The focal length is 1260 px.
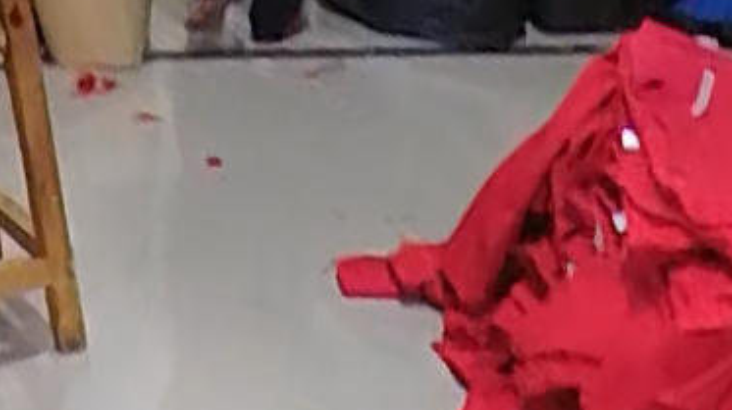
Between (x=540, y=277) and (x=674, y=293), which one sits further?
(x=540, y=277)

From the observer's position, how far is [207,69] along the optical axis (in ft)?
7.177

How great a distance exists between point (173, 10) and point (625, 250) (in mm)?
1508

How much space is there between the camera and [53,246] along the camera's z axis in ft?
4.930

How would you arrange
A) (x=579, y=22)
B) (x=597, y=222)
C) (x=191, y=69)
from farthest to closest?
(x=579, y=22) → (x=191, y=69) → (x=597, y=222)

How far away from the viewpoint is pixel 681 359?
3.703ft

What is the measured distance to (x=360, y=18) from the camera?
101.09 inches

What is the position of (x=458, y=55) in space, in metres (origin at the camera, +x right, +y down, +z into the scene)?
(0.175, -0.284, 2.400)

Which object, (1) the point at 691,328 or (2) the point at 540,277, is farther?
(2) the point at 540,277

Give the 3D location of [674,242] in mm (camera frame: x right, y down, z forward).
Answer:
(293, 35, 1224)

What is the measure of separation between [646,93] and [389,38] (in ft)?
3.375

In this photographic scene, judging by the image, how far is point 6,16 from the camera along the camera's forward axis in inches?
53.68

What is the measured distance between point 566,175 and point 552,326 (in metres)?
0.172

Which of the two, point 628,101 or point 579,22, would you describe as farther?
point 579,22

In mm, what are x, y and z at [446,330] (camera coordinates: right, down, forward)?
(103, 162, 1642)

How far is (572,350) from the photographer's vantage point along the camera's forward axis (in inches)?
52.85

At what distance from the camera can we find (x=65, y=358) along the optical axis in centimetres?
154.0

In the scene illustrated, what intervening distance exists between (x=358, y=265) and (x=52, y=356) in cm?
43.9

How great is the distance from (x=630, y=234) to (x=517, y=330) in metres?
0.235

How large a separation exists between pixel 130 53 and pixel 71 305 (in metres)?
0.926

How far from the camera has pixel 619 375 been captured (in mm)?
1243

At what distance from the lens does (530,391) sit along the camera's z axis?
1.403 meters

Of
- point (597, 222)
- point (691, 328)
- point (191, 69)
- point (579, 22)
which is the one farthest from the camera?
point (579, 22)
